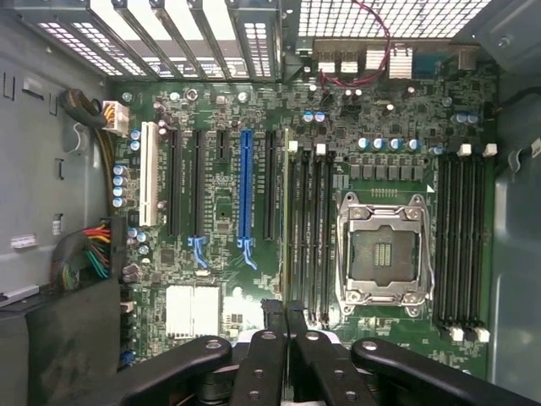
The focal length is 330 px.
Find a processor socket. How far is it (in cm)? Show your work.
Position in the image: (384, 270)
Edge pixels: (384, 305), (385, 205)
Size in pixels = sqrt((385 - 384)^2 + (305 - 205)^2) = 100 px
Physical size: about 8.3 cm
Depth = focal length * physical size / size in pixels = 330 * 8.3 / 100 = 27.4 cm
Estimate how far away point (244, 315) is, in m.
0.286
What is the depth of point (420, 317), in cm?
28.0
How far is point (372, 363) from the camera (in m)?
0.094
